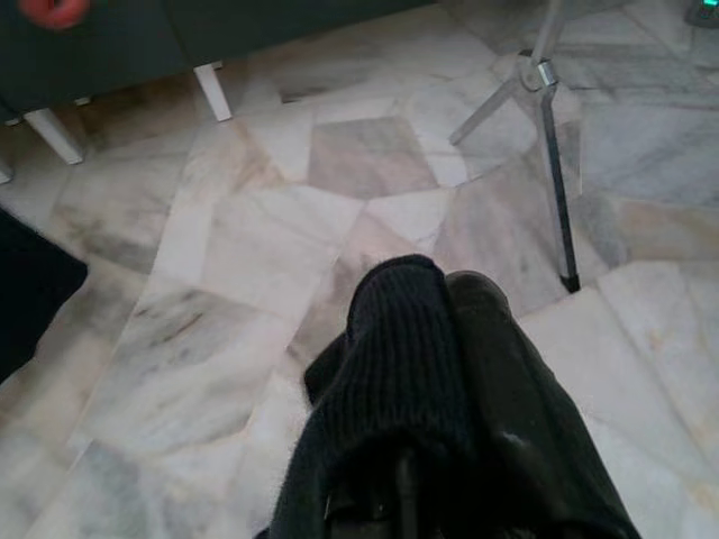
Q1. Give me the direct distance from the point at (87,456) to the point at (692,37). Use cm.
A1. about 161.6 centimetres

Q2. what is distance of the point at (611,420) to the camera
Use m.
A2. about 0.691 metres

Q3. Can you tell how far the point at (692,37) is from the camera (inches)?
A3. about 44.6 inches

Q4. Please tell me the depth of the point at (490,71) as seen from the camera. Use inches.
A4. about 45.4 inches

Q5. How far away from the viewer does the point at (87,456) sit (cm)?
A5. about 75.5 centimetres

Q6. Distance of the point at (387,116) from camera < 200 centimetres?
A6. yes

